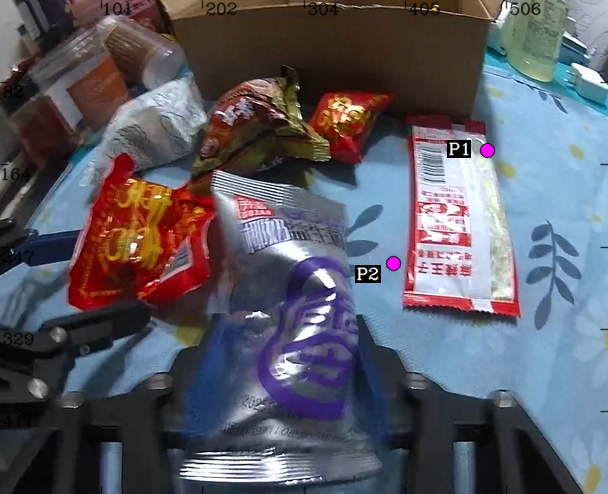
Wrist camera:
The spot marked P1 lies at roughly 163 mm from the camera.
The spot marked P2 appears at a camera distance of 142 mm.
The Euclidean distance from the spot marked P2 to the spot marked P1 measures 102 mm.
